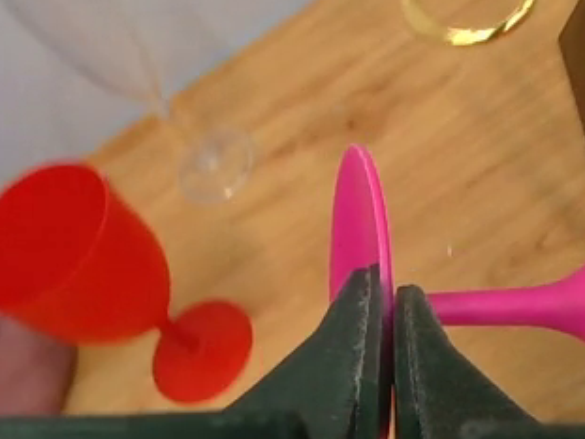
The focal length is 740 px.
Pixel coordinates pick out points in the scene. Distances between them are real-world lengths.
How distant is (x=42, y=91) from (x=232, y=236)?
21.0 centimetres

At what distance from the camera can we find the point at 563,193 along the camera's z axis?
0.448 m

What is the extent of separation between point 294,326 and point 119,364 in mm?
132

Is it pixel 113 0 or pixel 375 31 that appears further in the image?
pixel 375 31

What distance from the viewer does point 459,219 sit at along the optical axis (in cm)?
47.1

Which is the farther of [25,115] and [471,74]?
[25,115]

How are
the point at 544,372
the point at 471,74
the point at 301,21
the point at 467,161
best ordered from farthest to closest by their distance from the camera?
the point at 301,21
the point at 471,74
the point at 467,161
the point at 544,372

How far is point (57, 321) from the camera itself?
37.0 cm

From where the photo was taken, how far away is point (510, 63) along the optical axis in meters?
0.518

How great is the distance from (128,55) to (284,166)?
0.467 ft

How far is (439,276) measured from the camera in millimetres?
457

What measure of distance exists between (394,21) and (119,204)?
31.1cm

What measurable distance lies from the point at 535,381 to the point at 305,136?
0.260m

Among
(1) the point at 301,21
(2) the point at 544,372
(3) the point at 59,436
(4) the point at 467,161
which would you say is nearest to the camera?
(3) the point at 59,436

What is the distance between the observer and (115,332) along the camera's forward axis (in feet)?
1.319

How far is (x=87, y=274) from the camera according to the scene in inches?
14.10

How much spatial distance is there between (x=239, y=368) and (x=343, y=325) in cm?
37.9

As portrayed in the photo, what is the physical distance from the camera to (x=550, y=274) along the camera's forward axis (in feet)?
1.392

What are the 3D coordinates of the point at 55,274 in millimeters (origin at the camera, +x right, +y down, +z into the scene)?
(-130, 30, 428)

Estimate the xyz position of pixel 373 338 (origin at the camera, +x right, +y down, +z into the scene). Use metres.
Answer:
(0.012, 0.018, 0.109)

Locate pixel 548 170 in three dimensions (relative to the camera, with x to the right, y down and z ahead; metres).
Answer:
(0.166, -0.032, 0.460)

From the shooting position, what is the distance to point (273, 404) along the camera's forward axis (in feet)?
0.281

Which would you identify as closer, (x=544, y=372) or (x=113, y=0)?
(x=544, y=372)
